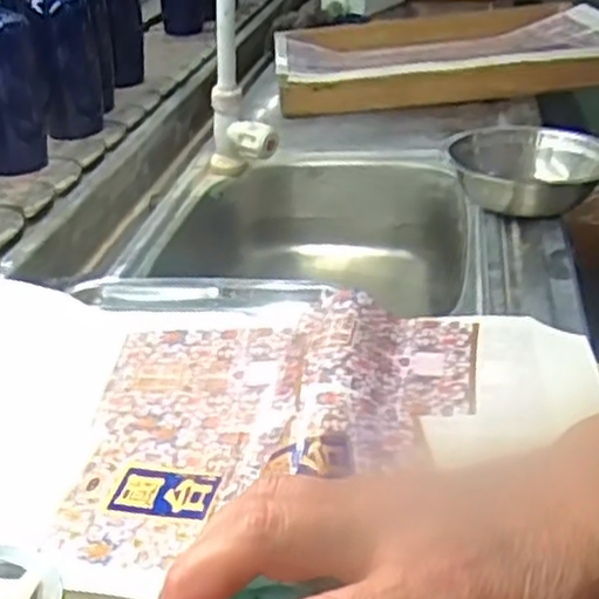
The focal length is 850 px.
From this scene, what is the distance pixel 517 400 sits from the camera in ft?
1.873

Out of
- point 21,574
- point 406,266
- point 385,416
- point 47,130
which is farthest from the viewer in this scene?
point 47,130

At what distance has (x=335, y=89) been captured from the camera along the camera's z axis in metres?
1.183

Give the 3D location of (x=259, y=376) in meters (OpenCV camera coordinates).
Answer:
(-0.029, 0.056, 0.604)

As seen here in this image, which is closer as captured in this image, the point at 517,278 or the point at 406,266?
the point at 517,278

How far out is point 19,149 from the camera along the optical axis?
3.399 ft

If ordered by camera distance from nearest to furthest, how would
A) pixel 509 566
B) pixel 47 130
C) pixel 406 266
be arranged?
pixel 509 566 < pixel 406 266 < pixel 47 130

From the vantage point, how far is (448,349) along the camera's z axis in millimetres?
627

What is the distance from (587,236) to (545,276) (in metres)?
0.696

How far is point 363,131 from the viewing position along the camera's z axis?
114.0 centimetres

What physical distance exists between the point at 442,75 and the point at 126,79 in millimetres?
484

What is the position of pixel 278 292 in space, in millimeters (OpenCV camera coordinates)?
(-17, -5, 686)

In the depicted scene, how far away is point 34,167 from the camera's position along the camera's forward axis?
105.4 cm

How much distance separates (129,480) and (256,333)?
0.604 ft

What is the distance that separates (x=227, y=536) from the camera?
22.9cm

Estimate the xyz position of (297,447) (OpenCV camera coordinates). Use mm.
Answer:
(-1, 89, 508)

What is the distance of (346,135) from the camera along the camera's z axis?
1.116 metres

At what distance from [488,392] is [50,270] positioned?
41.7 centimetres

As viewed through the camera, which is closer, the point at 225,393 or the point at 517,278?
the point at 225,393

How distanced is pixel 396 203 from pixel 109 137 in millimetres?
363

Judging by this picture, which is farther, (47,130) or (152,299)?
(47,130)

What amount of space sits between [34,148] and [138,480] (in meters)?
0.680

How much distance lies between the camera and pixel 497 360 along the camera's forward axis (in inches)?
24.27
